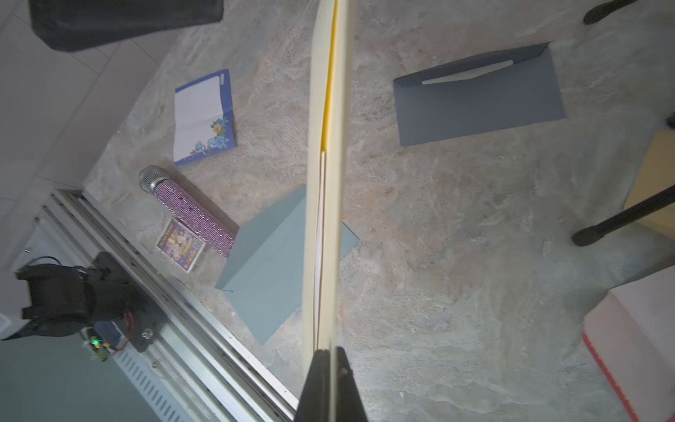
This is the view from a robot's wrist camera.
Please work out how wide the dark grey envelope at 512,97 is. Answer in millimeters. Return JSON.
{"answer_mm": 113}
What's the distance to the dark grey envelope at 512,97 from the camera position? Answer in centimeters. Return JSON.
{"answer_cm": 35}
